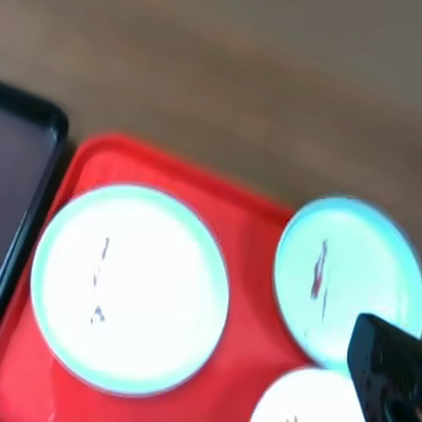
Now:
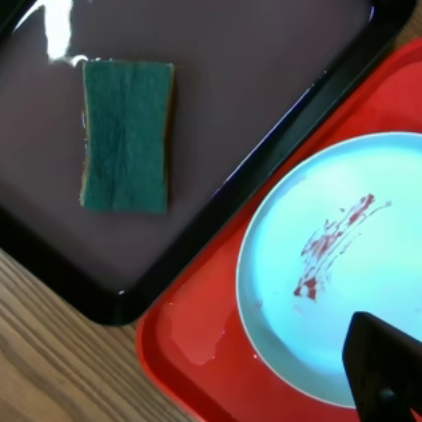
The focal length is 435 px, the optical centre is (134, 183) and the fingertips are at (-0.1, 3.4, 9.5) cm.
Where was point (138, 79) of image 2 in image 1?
out of view
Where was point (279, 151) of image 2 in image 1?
[33, 226]
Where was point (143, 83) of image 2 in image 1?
out of view
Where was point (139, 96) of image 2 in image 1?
out of view
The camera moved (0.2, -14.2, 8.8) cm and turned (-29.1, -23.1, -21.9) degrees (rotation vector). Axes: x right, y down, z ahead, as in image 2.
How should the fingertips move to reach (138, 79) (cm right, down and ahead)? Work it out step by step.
Same point in image 1: out of view, so can't triangulate
Estimated depth ≈ 25.4 cm
Right of the camera = (x − centre x) × depth / focal length = (138 − 134) × 25.4 / 435 = 0.2 cm
Down from the camera = (y − centre y) × depth / focal length = (79 − 183) × 25.4 / 435 = -6.1 cm
Offset = (right, down, depth) − fingertips = (0.2, -6.1, 25.4) − (-0.1, 3.4, 9.5) = (0.3, -9.5, 15.9) cm
Between the fingers? no
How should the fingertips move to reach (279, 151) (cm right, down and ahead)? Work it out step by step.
Same point in image 1: (33, 226)
Lens distortion: small
Corrected for the turn = (33, 226) rotated by (29.1, 23.1, 21.9) degrees = (246, -12)
Disparity in y = -12 − 151 = -163 px
Pixels from centre = -12 − 183 = -195 px
Depth = (focal length × move down − pixels from centre × move ahead) / disparity = (435 × (-14.2) − (-195) × 8.8) / (-163) = (-6177 − (-1716)) / (-163) = -4461 / (-163) = 27.4 cm
Right of the camera = (x − centre x) × depth / focal length = (279 − 134) × 27.4 / 435 = 9.1 cm
Down from the camera = (y − centre y) × depth / focal length = (151 − 183) × 27.4 / 435 = -2.0 cm
Offset = (right, down, depth) − fingertips = (9.1, -2.0, 27.4) − (-0.1, 3.4, 9.5) = (9.2, -5.4, 17.9) cm
Between the fingers? no
